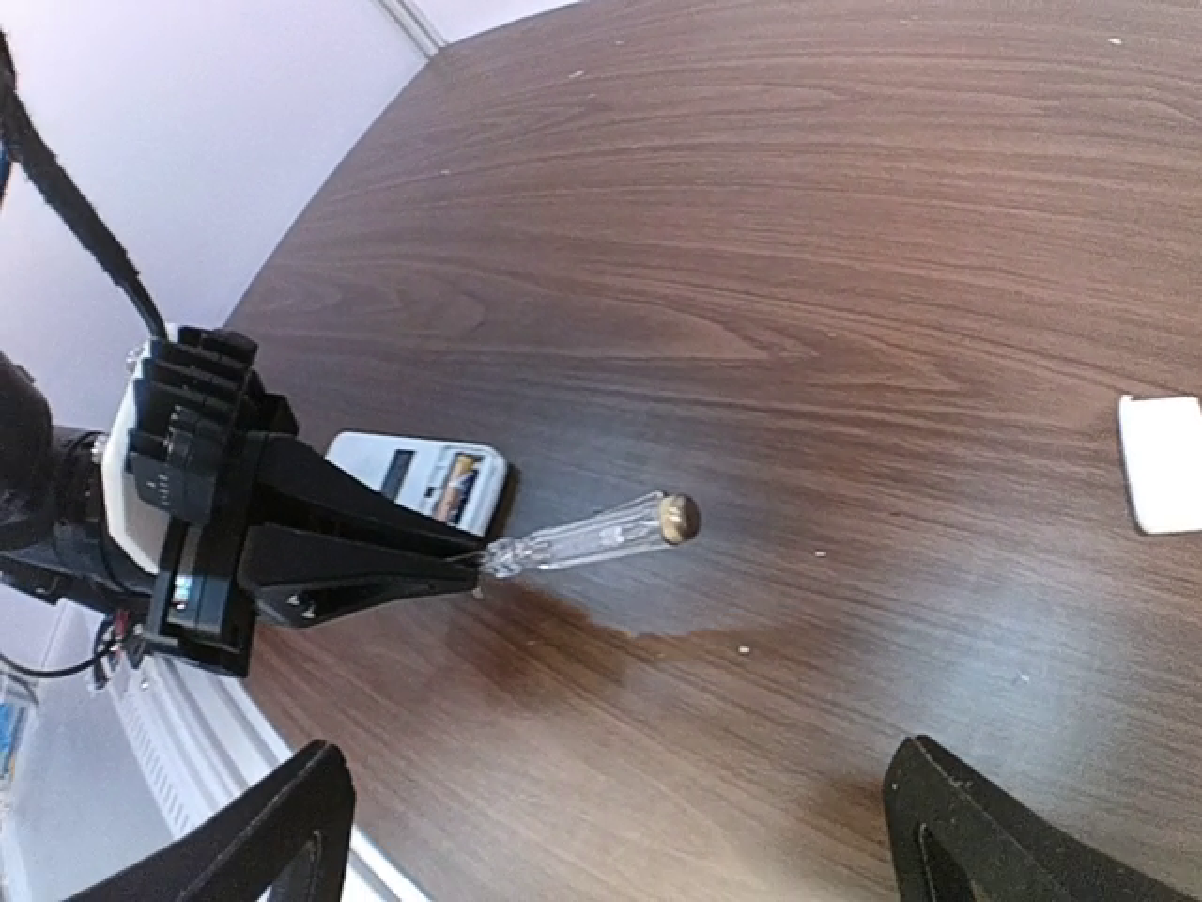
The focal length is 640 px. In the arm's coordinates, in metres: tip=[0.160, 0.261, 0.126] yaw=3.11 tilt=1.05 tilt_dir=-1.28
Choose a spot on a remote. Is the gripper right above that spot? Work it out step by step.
Remote: pixel (423, 480)
Spot straight below the gripper: (797, 784)
Error right in the picture ≈ -0.158 m
Error up in the picture ≈ 0.143 m
Picture right, in the arm's axes = (cos(yaw), sin(yaw)) = (cos(3.11), sin(3.11)) = (-1.000, 0.032)
Picture up, in the arm's axes = (-sin(yaw), cos(yaw)) = (-0.032, -1.000)
Move = error right × picture right + error up × picture up = -0.158 × (-1.000, 0.032) + 0.143 × (-0.032, -1.000) = (0.153, -0.148) m
Goal = tip + move = (0.160, 0.261) + (0.153, -0.148) = (0.313, 0.113) m
Length of the move = √(0.153² + (-0.148)²) = 0.213 m
Lined up (within 0.02 m)? 0.213 ≥ 0.02, so no
